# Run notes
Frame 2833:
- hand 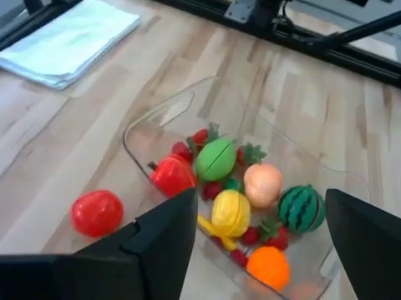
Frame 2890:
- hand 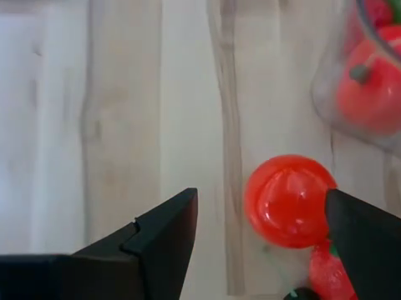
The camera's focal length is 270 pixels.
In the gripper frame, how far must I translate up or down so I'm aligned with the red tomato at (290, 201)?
down: 2 cm
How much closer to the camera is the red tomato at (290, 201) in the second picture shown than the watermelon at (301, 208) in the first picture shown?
19 cm
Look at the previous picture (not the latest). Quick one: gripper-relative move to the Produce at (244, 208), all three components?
left: 0 cm, down: 12 cm, forward: 19 cm
